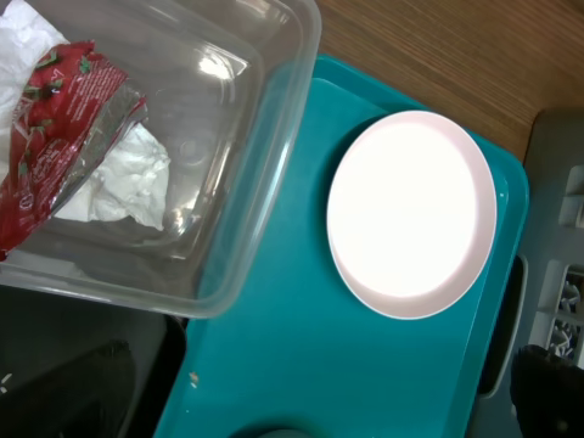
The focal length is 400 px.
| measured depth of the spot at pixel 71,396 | 7.5 cm |
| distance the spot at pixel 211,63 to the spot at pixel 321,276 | 19.2 cm |
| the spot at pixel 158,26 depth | 28.6 cm |
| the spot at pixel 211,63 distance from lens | 30.0 cm |
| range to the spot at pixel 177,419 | 31.0 cm |
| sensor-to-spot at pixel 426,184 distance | 36.8 cm |
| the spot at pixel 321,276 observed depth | 34.4 cm |
